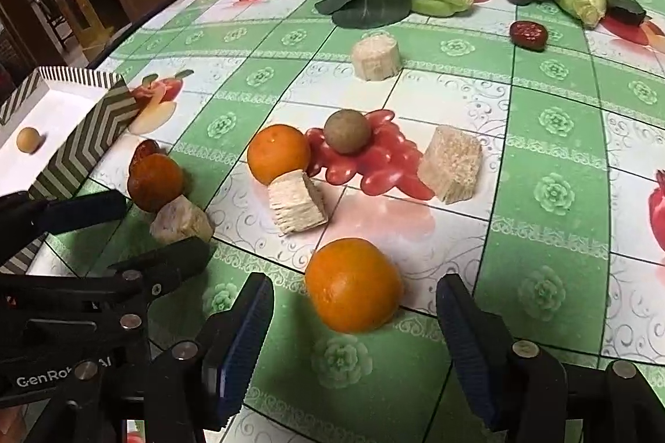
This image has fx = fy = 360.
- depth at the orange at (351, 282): 4.3 in
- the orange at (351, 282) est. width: 1.2 in
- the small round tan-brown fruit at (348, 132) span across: 0.8 in
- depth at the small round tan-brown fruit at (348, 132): 6.5 in
